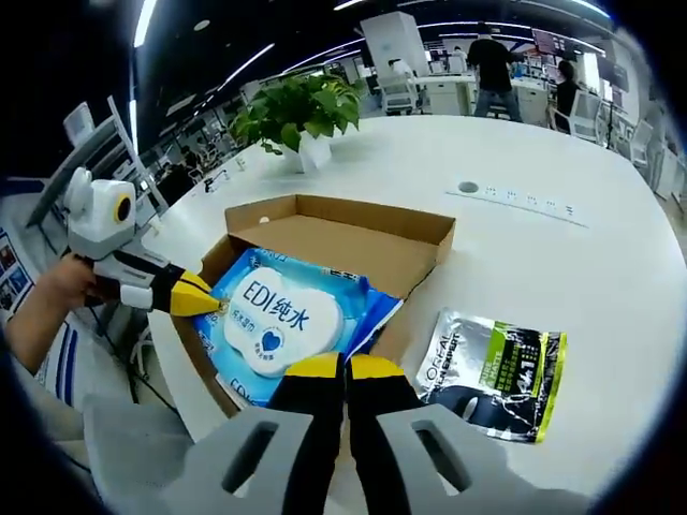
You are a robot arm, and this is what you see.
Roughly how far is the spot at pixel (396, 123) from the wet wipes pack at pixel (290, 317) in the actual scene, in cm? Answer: approx. 89 cm
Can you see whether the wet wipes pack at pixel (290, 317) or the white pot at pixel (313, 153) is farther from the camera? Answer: the white pot
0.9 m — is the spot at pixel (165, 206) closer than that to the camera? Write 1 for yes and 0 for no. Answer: 0
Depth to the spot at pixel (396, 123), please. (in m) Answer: approx. 0.78 m
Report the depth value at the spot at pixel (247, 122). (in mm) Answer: approx. 514 mm
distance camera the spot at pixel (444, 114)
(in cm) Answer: approx. 231 cm
